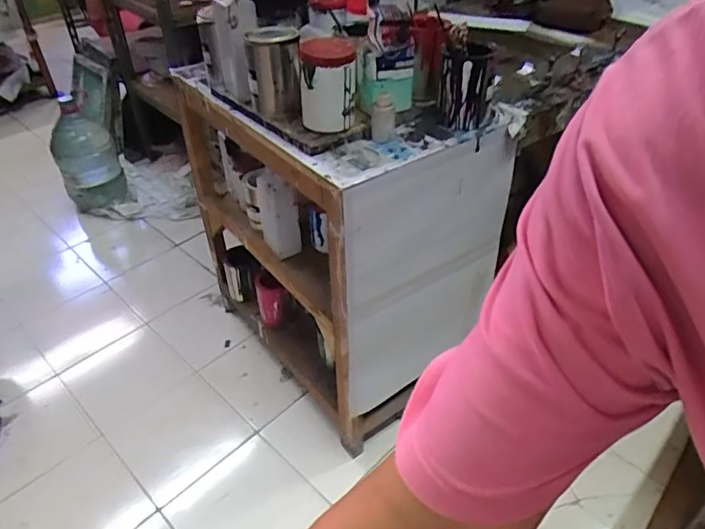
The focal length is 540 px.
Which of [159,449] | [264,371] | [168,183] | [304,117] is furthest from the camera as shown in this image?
[168,183]

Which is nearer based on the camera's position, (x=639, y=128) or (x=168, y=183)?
(x=639, y=128)

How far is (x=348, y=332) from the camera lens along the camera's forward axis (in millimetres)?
1140

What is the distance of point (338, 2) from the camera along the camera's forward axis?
51.67 inches

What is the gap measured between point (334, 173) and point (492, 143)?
36.4cm

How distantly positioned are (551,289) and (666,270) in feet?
0.161

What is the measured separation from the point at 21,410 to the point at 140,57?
1.600 meters

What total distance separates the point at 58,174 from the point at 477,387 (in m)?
2.405

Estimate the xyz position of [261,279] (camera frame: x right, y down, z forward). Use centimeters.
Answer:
(-25.9, 4.3, 154.3)

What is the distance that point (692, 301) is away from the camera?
0.203m

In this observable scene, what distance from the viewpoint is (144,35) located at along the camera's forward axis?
2.413 metres

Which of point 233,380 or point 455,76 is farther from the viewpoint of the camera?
point 233,380

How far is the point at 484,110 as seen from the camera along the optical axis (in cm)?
108.9

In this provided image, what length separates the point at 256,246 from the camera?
1.446 meters

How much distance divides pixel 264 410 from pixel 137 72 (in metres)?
1.729

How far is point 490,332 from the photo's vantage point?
0.906ft

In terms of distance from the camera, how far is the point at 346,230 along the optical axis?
0.959 metres

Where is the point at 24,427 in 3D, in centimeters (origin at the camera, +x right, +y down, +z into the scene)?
(-92.9, 46.1, 153.7)

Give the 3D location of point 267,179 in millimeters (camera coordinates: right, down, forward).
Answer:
(-200, -200, 1284)

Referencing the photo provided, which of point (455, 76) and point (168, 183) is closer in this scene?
point (455, 76)

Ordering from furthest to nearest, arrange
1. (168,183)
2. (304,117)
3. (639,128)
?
1. (168,183)
2. (304,117)
3. (639,128)

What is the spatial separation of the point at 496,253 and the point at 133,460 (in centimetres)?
111.9

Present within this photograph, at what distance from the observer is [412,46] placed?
108.8 centimetres
